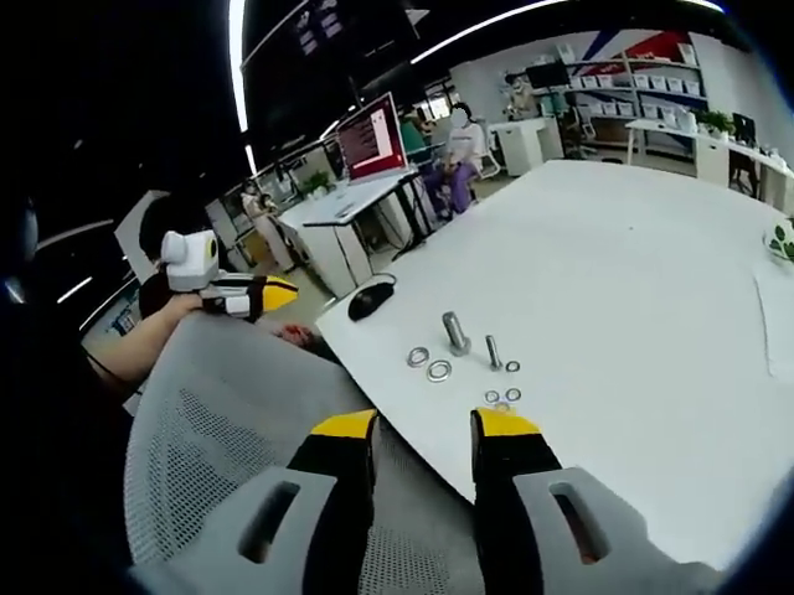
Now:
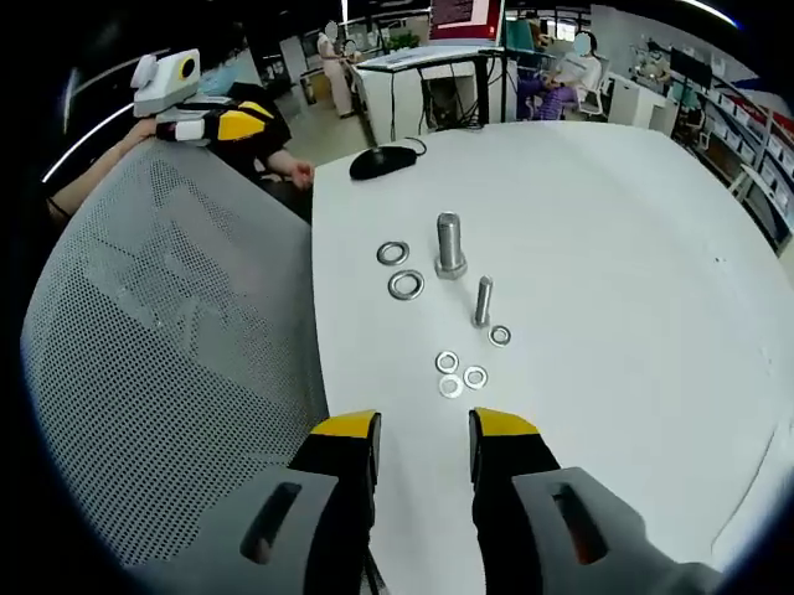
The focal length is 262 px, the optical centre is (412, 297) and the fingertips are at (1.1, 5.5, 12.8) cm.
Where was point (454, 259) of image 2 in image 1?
[461, 340]
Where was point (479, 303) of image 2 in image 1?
[491, 355]
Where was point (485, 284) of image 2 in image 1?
[490, 339]
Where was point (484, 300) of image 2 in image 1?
[493, 351]
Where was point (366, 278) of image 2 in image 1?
[409, 379]
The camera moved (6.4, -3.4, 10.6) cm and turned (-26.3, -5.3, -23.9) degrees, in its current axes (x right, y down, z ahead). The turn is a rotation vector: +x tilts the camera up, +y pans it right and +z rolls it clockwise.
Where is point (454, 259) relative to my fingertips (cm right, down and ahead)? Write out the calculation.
Same point in image 1: (461, 340)
Lens distortion: small
Without the rotation = (461, 340) rotated by (26.3, 5.3, 23.9) degrees = (490, 243)
Disparity in x = 490 - 454 = 36 px
Pixels from centre = 490 - 412 = 78 px
Depth = (focal length * move right - pixels from centre * move ahead) / disparity = (262 * 6.4 - 78 * 10.6) / 36 = (1676.8 - 826.8) / 36 = 850 / 36 = 23.6 cm
Right of the camera = (x - centre x) * depth / focal length = (454 - 412) * 23.6 / 262 = 3.8 cm
Down from the camera = (y - centre y) * depth / focal length = (259 - 297) * 23.6 / 262 = -3.4 cm
From the fingertips = (right, down, depth) - fingertips = (3.8, -3.4, 23.6) - (1.1, 5.5, 12.8) = (2.7, -8.9, 10.8) cm
If I closed now, would that point be between the fingertips? no
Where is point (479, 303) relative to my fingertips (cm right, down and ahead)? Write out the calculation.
Same point in image 1: (491, 355)
Lens distortion: too large to triangulate
Depth by eye ~ 19.3 cm
Right of the camera ~ 5.1 cm
Down from the camera ~ 0.4 cm
From the fingertips = (right, down, depth) - fingertips = (5.1, 0.4, 19.3) - (1.1, 5.5, 12.8) = (4.0, -5.1, 6.5) cm
If I closed now, would that point be between the fingertips? no
